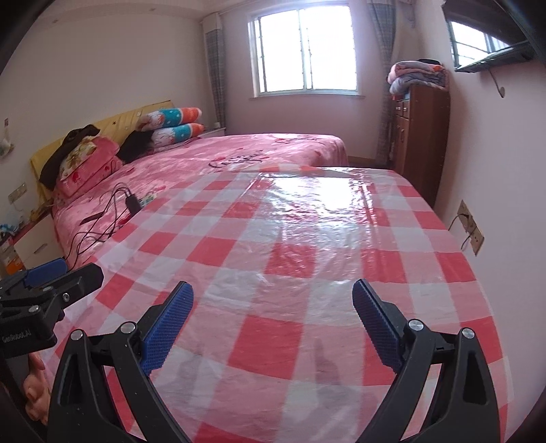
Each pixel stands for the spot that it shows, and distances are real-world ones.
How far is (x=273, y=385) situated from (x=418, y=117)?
1543 millimetres

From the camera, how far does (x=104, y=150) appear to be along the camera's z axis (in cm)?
123.4

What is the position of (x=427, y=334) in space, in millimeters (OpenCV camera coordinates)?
(60, 42, 58)

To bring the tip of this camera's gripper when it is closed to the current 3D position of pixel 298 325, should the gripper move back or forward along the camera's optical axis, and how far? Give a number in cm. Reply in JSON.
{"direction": "forward", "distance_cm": 4.7}

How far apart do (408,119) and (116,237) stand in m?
1.605

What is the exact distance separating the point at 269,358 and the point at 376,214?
0.273 meters

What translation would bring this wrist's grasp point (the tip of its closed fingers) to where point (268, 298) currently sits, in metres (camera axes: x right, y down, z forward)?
(-0.008, 0.037, 0.078)

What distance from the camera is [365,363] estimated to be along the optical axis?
0.133m

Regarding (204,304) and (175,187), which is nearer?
(204,304)

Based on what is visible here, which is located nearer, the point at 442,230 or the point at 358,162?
the point at 442,230

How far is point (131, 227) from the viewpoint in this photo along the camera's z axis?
0.347 meters

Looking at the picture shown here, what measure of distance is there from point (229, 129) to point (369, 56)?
2234 millimetres

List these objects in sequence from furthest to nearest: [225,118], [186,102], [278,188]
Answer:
1. [225,118]
2. [186,102]
3. [278,188]

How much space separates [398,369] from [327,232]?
0.245 meters

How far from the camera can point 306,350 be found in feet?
0.504

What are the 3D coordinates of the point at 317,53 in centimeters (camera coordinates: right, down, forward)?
(52.8, -215.9, 193.6)

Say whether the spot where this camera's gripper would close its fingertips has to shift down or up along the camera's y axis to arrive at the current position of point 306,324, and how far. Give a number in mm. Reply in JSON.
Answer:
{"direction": "down", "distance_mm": 54}

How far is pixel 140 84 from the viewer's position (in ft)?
5.581

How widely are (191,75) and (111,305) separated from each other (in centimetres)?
324.8

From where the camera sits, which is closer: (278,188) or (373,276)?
(373,276)

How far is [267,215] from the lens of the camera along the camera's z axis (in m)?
0.347

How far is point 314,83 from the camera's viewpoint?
221.7cm

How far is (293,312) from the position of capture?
0.189 meters

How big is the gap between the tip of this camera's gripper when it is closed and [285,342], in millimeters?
73

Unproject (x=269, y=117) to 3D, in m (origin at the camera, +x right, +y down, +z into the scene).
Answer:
(-0.086, -1.475, 2.601)

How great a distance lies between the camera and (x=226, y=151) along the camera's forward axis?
125.1cm

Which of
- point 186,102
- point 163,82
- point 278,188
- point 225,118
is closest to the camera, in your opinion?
point 278,188
